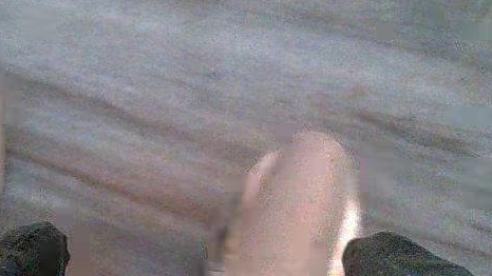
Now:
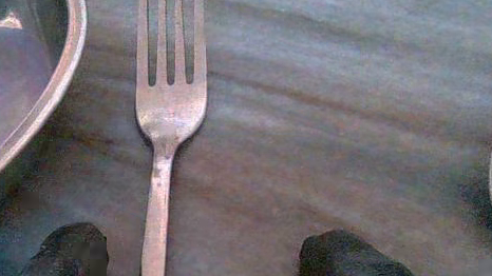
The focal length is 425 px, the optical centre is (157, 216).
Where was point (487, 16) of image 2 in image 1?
[245, 113]
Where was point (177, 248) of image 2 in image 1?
out of view
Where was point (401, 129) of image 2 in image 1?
[162, 211]
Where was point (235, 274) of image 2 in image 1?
out of view
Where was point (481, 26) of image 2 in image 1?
[240, 122]
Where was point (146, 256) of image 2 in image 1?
out of view
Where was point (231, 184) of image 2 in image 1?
hidden
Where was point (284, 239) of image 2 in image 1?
out of view
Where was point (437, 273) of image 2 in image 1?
out of view
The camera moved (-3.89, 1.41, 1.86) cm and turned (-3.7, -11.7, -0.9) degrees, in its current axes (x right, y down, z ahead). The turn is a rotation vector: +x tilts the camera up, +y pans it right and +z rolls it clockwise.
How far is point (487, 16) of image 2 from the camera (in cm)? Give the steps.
In image 1: (245, 113)
Lens distortion: small
With the camera's turn undone = (245, 113) rotated by (3.7, 11.7, 0.9) degrees = (346, 77)
Parallax in x = 346 − 487 = -141 px
Pixels from centre = 346 − 157 = 189 px
Depth = (focal length × move right − pixels from centre × move ahead) ÷ parallax = (425 × (-3.89) − 189 × 1.86) ÷ (-141) = (-1653.25 − 351.54) ÷ (-141) = -2004.79 ÷ (-141) = 14.2 cm
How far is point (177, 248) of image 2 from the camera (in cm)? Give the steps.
In image 1: out of view, so can't triangulate
Depth by eye ≈ 10.9 cm
